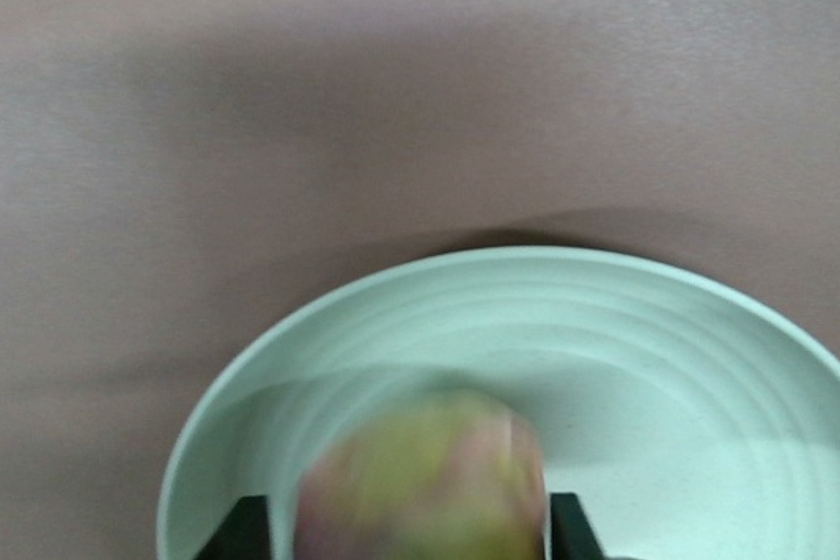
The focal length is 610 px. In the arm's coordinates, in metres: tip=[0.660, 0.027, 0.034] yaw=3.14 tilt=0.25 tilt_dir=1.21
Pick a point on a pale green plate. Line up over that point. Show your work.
Pale green plate: pixel (725, 455)
Going straight down, the gripper lands at: (408, 518)
Error right in the picture ≈ 0.093 m
Error up in the picture ≈ 0.001 m
Picture right, in the arm's axes = (cos(yaw), sin(yaw)) = (cos(3.14), sin(3.14)) = (-1.000, 0.002)
Picture up, in the arm's axes = (-sin(yaw), cos(yaw)) = (-0.002, -1.000)
Move = error right · picture right + error up · picture up = 0.093 · (-1.000, 0.002) + 0.001 · (-0.002, -1.000) = (-0.093, -0.001) m
New position = tip + move = (0.660, 0.027) + (-0.093, -0.001) = (0.567, 0.026) m
Length of the move = √((-0.093)² + (-0.001)²) = 0.093 m
Lined up to begin with (within 0.02 m)? 0.093 ≥ 0.02, so no
